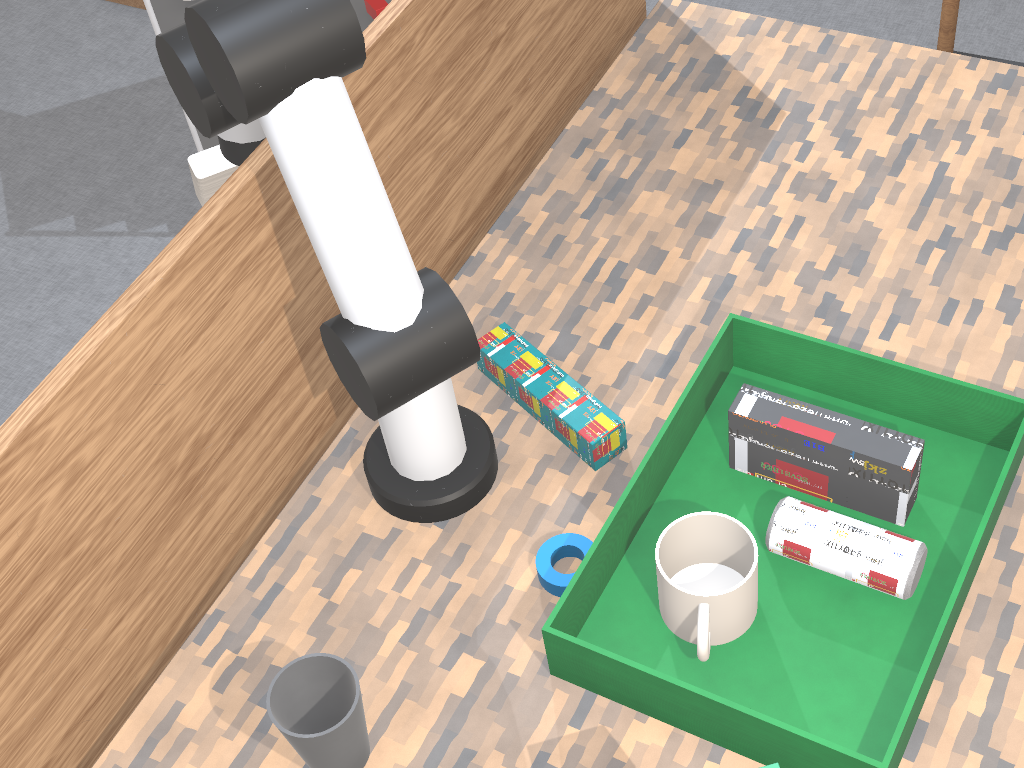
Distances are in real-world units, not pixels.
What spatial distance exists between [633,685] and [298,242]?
0.522m

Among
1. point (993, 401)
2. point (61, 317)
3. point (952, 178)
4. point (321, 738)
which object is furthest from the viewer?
point (61, 317)

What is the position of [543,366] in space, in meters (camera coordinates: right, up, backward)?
(0.032, 0.018, -1.465)

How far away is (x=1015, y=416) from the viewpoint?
1.338 meters

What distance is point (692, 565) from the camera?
4.363 feet

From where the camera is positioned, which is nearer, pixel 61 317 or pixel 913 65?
pixel 913 65

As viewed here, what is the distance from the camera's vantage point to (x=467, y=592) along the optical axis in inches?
53.09

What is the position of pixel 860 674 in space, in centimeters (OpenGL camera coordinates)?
(29.8, -24.9, -124.1)

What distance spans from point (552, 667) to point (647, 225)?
1.913 feet

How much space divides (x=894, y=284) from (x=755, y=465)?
30.0cm

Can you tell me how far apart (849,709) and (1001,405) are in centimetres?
32.6

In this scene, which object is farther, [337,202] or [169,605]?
[169,605]

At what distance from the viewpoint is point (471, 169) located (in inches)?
65.26

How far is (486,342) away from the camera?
149.7 cm

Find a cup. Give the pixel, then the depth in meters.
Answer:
(317, 708), 1.246 meters

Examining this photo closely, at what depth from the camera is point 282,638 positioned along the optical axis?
134.0cm

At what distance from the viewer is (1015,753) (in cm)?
118.1

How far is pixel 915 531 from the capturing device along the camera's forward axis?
1.330 meters
